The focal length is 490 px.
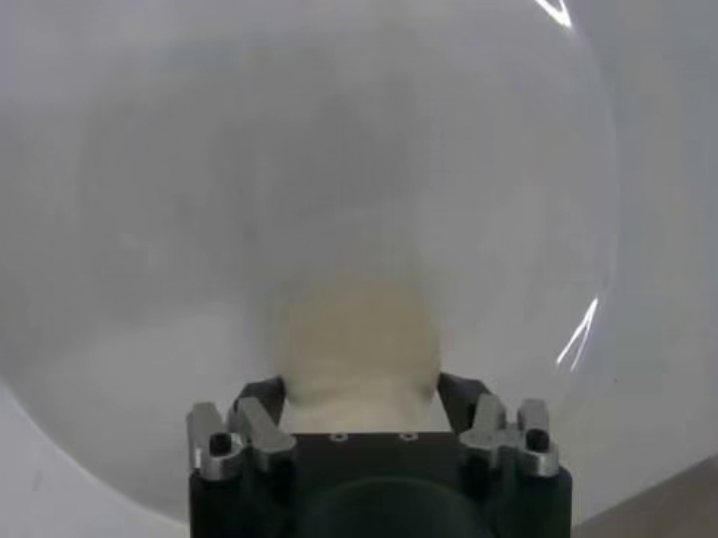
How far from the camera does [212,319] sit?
0.216 m

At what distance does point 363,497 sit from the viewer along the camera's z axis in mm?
129

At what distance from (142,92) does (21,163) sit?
0.055 metres

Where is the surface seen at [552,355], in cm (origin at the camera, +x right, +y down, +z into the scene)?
(11.0, 5.0, 28.0)

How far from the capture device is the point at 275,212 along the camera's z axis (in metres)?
0.222

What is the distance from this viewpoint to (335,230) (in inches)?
9.17

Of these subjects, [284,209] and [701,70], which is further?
[701,70]

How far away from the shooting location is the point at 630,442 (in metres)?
0.305

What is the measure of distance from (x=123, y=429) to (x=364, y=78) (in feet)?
0.636

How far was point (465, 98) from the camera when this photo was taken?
9.82 inches

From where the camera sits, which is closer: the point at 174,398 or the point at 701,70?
the point at 174,398

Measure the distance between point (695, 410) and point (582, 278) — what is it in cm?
13.3

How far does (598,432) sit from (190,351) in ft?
0.797

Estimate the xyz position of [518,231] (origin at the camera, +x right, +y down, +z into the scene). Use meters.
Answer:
(0.086, -0.020, 0.266)

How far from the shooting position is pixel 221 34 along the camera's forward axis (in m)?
0.209

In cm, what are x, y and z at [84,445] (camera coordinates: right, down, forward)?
(-11.8, 7.6, 20.2)

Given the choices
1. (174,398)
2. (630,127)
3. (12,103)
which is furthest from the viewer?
(630,127)

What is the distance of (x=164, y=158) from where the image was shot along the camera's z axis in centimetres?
20.4

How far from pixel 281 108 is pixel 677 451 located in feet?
1.065

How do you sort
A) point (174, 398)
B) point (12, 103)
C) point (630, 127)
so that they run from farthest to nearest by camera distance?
1. point (630, 127)
2. point (174, 398)
3. point (12, 103)

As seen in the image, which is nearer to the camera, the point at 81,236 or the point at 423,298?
the point at 81,236

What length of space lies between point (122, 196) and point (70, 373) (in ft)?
0.254

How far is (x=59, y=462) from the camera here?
19.8 cm
